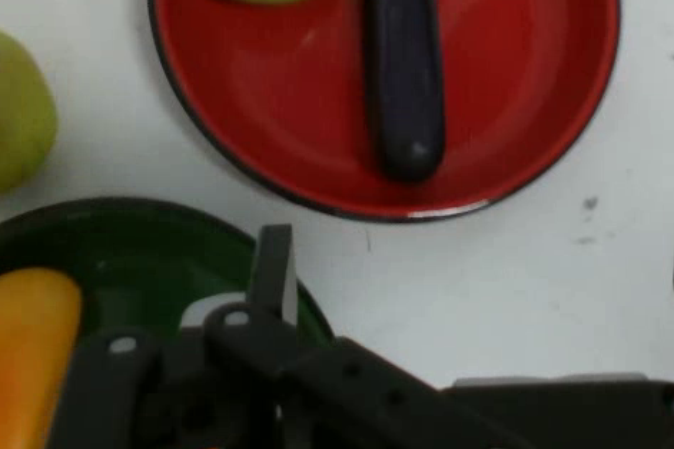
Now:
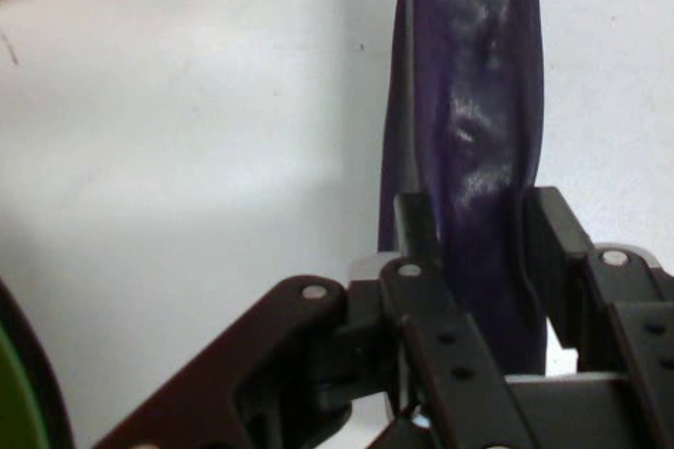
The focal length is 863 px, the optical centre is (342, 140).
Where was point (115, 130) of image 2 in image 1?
[407, 304]
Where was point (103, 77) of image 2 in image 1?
[410, 272]
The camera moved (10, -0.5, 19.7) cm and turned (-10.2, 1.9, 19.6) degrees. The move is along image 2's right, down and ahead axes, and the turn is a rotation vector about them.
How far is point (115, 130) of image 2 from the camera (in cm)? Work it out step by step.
Match in image 1: (407, 304)
Lens distortion: small
Corrected for the turn = (407, 304) rotated by (10.2, -1.9, -19.6) degrees = (402, 125)
Shift in x = 402 - 115 = 287 px
Pixels from centre = 402 - 342 = 60 px
Depth = (focal length × move right - pixels from centre × move ahead) / shift = (863 × 10 - 60 × 19.7) / 287 = (8630 - 1182) / 287 = 7448 / 287 = 26.0 cm
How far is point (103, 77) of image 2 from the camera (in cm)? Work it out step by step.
Match in image 1: (410, 272)
Lens distortion: small
Corrected for the turn = (410, 272) rotated by (10.2, -1.9, -19.6) degrees = (395, 95)
Shift in x = 395 - 103 = 292 px
Pixels from centre = 395 - 342 = 53 px
Depth = (focal length × move right - pixels from centre × move ahead) / shift = (863 × 10 - 53 × 19.7) / 292 = (8630 - 1044.1) / 292 = 7585.9 / 292 = 26.0 cm
